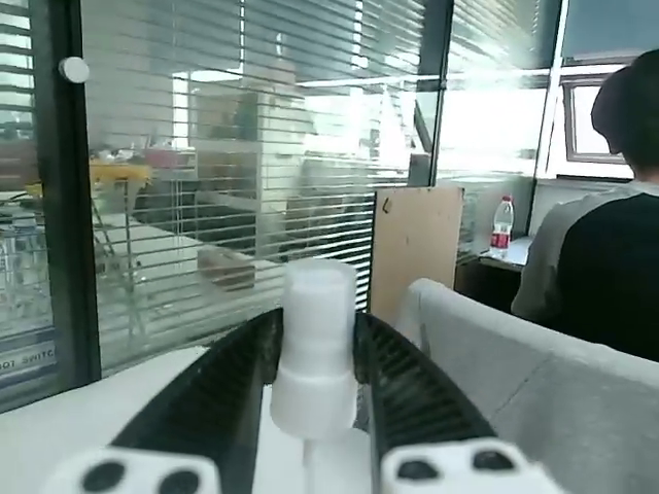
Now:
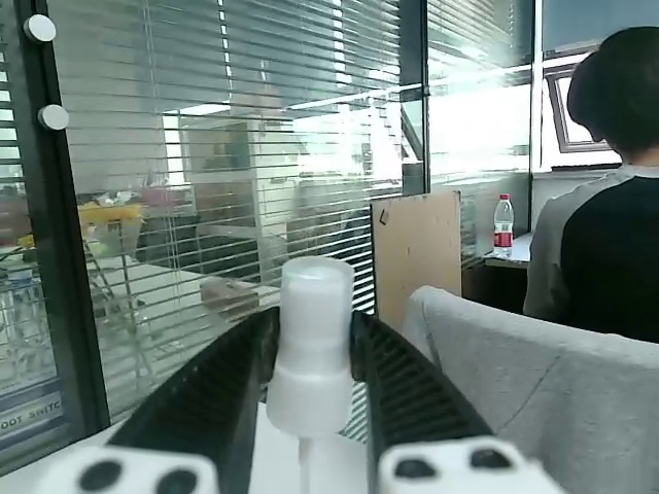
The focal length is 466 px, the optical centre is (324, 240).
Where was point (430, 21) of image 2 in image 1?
[456, 14]
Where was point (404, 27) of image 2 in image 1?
[428, 17]
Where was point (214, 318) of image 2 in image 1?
[209, 286]
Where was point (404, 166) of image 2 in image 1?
[412, 156]
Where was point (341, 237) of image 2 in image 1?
[341, 220]
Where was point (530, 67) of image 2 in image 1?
[548, 72]
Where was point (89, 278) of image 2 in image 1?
[93, 233]
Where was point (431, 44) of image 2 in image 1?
[454, 38]
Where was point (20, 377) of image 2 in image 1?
[15, 322]
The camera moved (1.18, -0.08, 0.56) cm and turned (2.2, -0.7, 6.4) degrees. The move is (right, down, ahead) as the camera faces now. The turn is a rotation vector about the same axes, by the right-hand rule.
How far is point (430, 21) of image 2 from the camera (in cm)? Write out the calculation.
Same point in image 1: (456, 14)
Lens distortion: small
Without the rotation = (456, 14) rotated by (-2.2, 0.7, -6.4) degrees = (435, 22)
Shift in x = 435 - 430 = 5 px, too small to triangulate
Estimated depth: about 124.2 cm
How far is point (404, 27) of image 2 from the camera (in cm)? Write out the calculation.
Same point in image 1: (428, 17)
Lens distortion: small
Without the rotation = (428, 17) rotated by (-2.2, 0.7, -6.4) degrees = (408, 28)
Shift in x = 408 - 404 = 4 px, too small to triangulate
Estimated depth: about 115.0 cm
